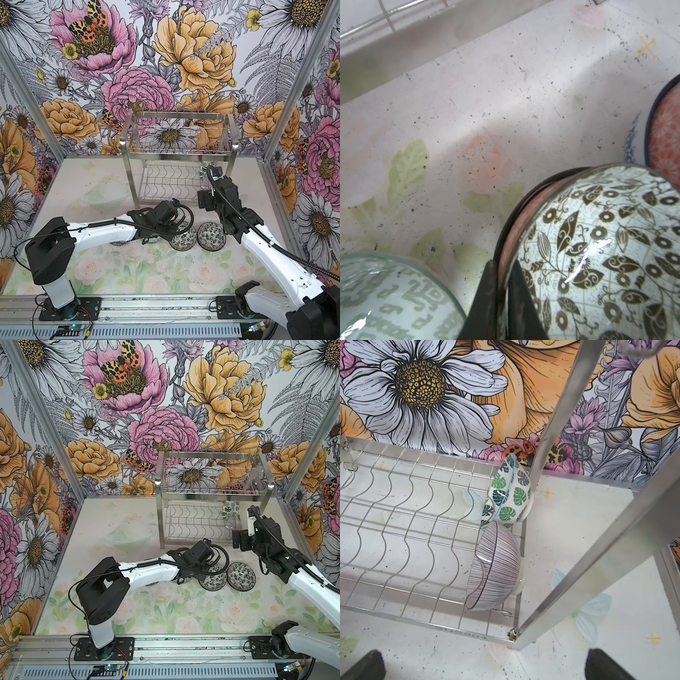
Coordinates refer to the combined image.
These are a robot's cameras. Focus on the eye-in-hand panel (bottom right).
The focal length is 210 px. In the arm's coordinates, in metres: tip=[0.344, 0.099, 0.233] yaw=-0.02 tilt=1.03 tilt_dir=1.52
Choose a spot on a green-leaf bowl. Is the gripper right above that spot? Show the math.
Green-leaf bowl: pixel (510, 494)
Going straight down, the gripper lands at: (471, 676)
Gap right in the picture ≈ 0.044 m
Gap up in the picture ≈ 0.195 m
Picture right, in the arm's axes = (cos(yaw), sin(yaw)) = (cos(-0.02), sin(-0.02)) = (1.000, -0.020)
Picture up, in the arm's axes = (-sin(yaw), cos(yaw)) = (0.020, 1.000)
Move = gap right · picture right + gap up · picture up = 0.044 · (1.000, -0.020) + 0.195 · (0.020, 1.000) = (0.048, 0.194) m
Goal = tip + move = (0.344, 0.099) + (0.048, 0.194) = (0.392, 0.293) m
Distance to move = √(0.048² + 0.194²) = 0.200 m
Lined up (within 0.02 m)? 0.200 ≥ 0.02, so no
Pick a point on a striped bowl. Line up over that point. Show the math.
Striped bowl: pixel (494, 569)
Going straight down, the gripper lands at: (471, 676)
Gap right in the picture ≈ 0.019 m
Gap up in the picture ≈ 0.088 m
Picture right, in the arm's axes = (cos(yaw), sin(yaw)) = (cos(-0.02), sin(-0.02)) = (1.000, -0.020)
Picture up, in the arm's axes = (-sin(yaw), cos(yaw)) = (0.020, 1.000)
Move = gap right · picture right + gap up · picture up = 0.019 · (1.000, -0.020) + 0.088 · (0.020, 1.000) = (0.021, 0.088) m
Goal = tip + move = (0.344, 0.099) + (0.021, 0.088) = (0.365, 0.187) m
Distance to move = √(0.021² + 0.088²) = 0.090 m
Already lined up (within 0.02 m)? 0.090 ≥ 0.02, so no
